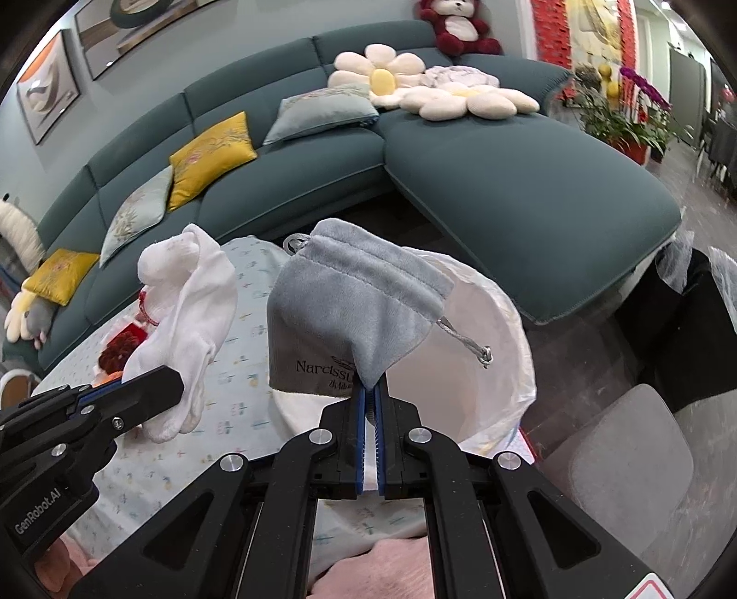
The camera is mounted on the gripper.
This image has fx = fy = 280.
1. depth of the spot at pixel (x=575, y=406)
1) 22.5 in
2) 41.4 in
1
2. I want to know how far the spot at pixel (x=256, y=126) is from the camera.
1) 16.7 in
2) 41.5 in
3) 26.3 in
2
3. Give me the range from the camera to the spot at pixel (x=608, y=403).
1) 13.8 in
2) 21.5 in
2
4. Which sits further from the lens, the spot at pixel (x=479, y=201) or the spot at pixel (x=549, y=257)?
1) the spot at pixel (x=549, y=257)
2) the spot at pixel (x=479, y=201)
2
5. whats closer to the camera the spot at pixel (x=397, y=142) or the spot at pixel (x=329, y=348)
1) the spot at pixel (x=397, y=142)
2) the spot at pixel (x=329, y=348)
2
